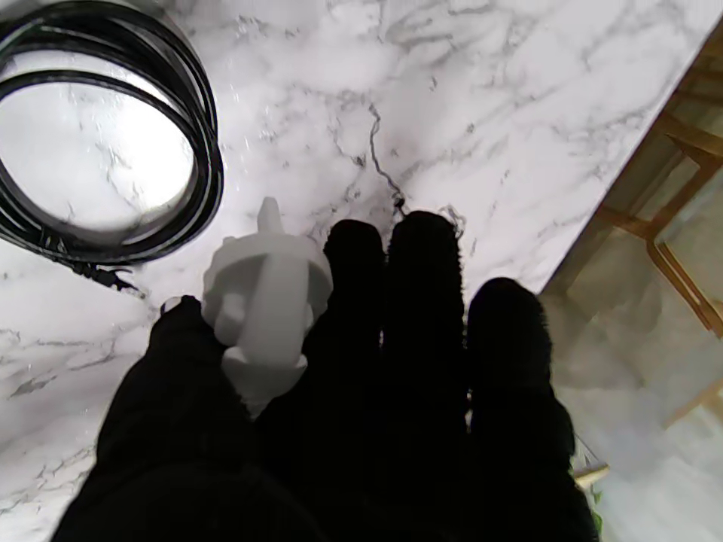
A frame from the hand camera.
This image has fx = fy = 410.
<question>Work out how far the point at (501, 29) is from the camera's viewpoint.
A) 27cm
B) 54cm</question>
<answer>A</answer>
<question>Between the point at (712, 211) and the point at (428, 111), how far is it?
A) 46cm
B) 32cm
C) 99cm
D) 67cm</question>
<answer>A</answer>
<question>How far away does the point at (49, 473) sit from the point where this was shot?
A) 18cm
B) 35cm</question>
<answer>B</answer>
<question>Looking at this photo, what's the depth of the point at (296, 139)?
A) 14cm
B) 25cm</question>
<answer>B</answer>
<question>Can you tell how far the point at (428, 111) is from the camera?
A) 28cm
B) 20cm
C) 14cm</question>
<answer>A</answer>
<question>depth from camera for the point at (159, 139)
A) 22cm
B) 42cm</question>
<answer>A</answer>
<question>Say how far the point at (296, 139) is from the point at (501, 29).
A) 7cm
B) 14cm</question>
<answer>B</answer>
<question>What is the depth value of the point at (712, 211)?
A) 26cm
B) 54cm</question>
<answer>B</answer>
